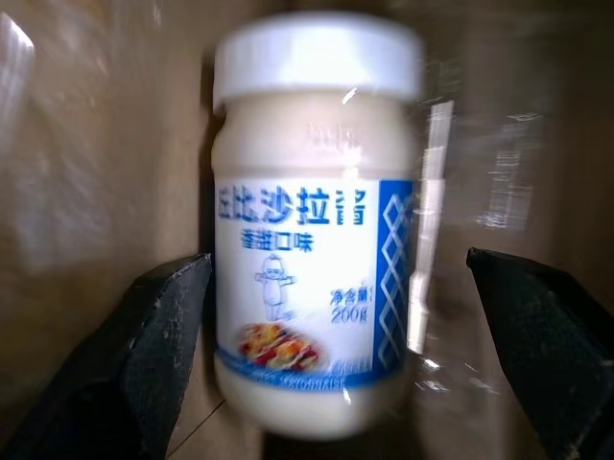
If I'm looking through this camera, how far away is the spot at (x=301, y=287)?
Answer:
8.9 centimeters
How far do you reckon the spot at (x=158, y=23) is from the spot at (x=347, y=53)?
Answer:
4.5 centimeters
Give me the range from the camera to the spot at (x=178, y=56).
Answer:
9.5 centimeters
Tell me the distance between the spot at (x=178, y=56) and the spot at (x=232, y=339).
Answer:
7.4 centimeters
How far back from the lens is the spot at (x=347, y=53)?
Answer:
8.5 centimeters
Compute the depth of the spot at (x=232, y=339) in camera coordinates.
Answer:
9.8 centimeters
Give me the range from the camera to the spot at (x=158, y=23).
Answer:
8.8 centimeters
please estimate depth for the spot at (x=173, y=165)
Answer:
9.7 centimeters
